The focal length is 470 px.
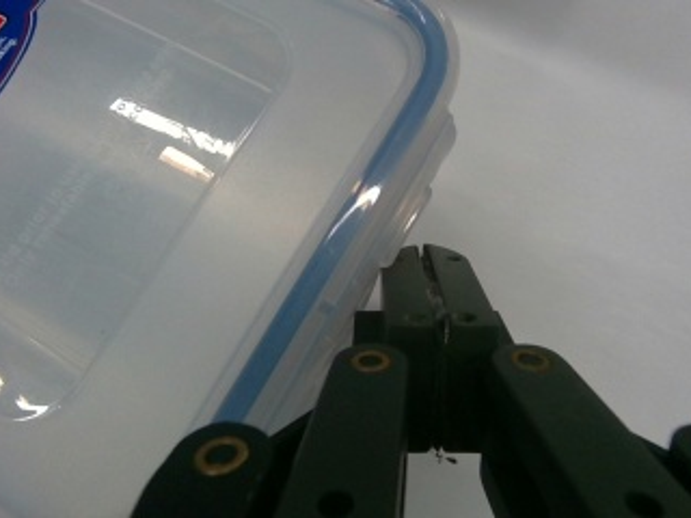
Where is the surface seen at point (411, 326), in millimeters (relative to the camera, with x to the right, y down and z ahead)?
(11, 11, 78)

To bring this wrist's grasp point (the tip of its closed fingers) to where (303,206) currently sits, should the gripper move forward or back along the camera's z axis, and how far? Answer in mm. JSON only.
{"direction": "forward", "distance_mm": 40}

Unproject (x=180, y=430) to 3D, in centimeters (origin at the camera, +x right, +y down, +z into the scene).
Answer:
(-4.5, 4.7, 13.3)

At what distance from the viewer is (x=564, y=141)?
153 mm

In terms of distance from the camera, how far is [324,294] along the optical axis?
0.117 meters

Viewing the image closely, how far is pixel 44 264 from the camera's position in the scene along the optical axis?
0.162m

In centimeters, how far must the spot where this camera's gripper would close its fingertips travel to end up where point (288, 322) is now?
3.3

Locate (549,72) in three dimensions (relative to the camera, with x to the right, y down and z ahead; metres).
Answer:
(0.071, -0.065, 0.158)

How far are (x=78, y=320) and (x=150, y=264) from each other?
27mm

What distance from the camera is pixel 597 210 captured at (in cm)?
14.7

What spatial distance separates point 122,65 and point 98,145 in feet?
0.107

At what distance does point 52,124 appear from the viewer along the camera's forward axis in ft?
0.579

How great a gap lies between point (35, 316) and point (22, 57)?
0.335 feet

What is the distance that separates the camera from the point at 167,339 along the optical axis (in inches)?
5.65

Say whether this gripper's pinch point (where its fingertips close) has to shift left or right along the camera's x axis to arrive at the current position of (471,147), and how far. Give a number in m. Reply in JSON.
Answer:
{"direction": "right", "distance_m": 0.026}

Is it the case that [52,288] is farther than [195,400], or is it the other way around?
[52,288]

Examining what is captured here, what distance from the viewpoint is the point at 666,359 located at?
0.136 metres

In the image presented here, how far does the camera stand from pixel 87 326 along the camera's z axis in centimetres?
15.0

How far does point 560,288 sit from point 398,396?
0.333 ft

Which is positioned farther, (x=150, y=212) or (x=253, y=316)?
(x=150, y=212)

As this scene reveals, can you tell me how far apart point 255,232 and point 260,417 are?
0.064 metres

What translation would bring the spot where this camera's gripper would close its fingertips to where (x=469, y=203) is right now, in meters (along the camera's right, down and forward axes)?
(0.024, -0.025, 0.042)

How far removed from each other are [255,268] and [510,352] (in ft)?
0.302

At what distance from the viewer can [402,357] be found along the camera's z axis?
0.235 feet
